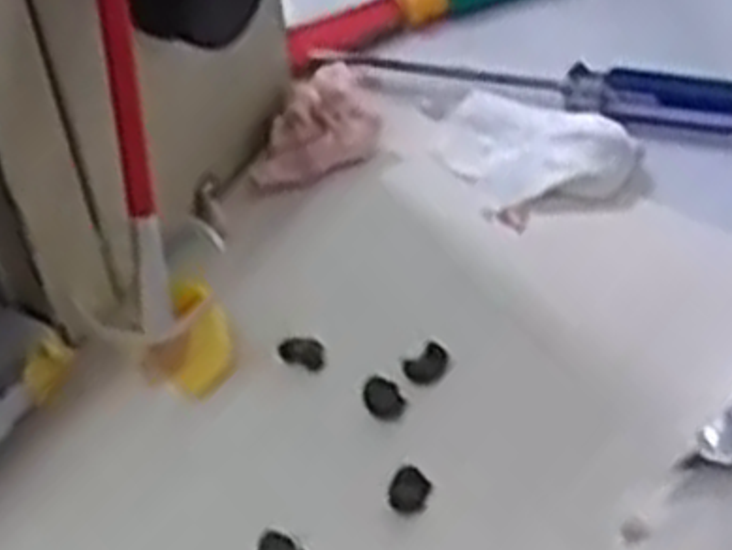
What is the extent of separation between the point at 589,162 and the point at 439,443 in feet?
0.30

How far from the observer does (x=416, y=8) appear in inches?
17.75

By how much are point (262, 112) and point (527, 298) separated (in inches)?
3.69

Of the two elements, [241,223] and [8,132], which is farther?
[241,223]

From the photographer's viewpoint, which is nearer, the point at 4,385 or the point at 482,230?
the point at 4,385

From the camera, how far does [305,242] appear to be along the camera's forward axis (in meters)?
0.40

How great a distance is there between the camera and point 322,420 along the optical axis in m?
0.36

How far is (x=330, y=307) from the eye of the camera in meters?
0.38

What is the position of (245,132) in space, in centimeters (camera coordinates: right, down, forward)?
(-3.3, -3.9, 41.2)

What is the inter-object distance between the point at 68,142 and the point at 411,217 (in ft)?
0.33

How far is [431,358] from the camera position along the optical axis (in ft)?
1.21

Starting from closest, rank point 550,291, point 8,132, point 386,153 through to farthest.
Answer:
point 8,132 → point 550,291 → point 386,153

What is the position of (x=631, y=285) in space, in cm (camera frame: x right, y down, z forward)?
(6.9, 0.3, 38.4)

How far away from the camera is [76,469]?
0.36m

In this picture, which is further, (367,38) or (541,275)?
(367,38)

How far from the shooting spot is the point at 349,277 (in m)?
0.39

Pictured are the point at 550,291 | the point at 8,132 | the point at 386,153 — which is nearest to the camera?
the point at 8,132

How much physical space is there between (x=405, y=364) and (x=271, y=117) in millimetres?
88

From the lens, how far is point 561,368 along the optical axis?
1.203 ft

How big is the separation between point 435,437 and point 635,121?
12.0 cm

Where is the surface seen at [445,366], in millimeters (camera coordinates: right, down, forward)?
(20, 23, 368)

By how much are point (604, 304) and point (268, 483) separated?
0.10 meters

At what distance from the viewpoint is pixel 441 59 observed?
43.9 cm
